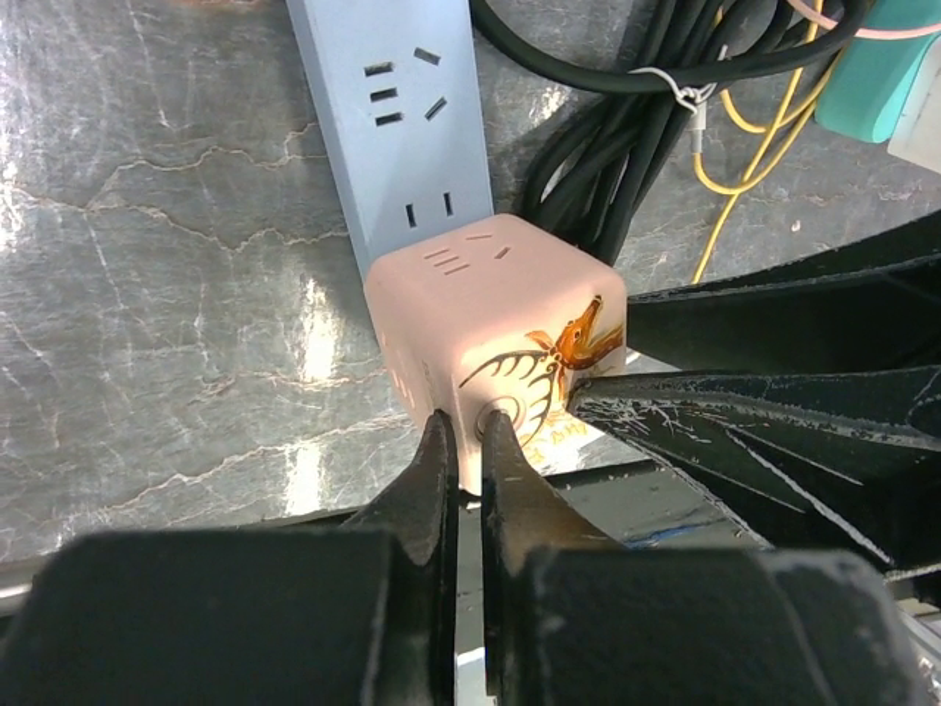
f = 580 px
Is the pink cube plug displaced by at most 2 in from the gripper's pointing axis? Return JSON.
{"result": true}
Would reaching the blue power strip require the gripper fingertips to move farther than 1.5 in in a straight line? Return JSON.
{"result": true}
